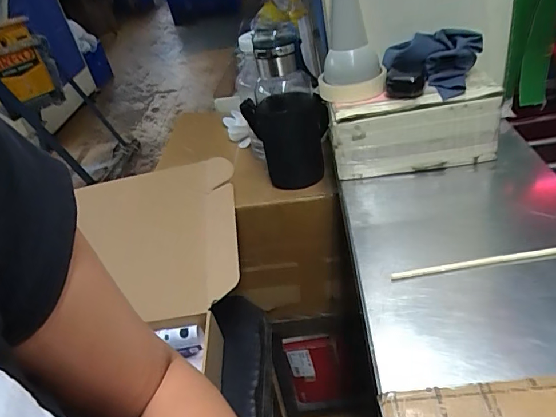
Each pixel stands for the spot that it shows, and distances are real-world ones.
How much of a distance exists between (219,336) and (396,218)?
30.1 cm

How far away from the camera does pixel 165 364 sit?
0.301 metres

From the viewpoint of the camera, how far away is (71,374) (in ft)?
0.721

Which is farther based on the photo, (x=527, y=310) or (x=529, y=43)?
(x=529, y=43)

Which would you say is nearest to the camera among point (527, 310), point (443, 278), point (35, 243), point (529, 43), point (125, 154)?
point (35, 243)

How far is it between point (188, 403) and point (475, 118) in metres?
0.432

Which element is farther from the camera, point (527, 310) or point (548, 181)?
point (548, 181)

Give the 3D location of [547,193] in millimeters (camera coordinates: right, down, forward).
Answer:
(310, -17, 513)

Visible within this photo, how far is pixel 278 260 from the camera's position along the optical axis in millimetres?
777

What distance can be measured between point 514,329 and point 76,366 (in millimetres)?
320

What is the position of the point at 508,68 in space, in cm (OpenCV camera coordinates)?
(31.8, -19.4, 61.5)

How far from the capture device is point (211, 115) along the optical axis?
0.934m

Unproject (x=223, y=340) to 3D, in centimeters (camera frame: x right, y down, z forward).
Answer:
(-7.9, 19.1, 64.4)

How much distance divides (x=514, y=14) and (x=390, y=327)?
0.457 meters

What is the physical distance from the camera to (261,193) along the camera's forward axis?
73.7 centimetres

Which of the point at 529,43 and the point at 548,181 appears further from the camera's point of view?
the point at 529,43

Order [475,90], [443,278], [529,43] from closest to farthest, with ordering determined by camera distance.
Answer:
[443,278]
[475,90]
[529,43]

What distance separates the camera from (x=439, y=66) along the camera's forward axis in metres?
0.536

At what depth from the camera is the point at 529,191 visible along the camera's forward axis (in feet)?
1.737

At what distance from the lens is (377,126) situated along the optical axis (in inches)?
20.39

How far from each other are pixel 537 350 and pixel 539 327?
2.3 cm

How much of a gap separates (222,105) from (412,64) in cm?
56.3

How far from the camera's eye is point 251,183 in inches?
30.61
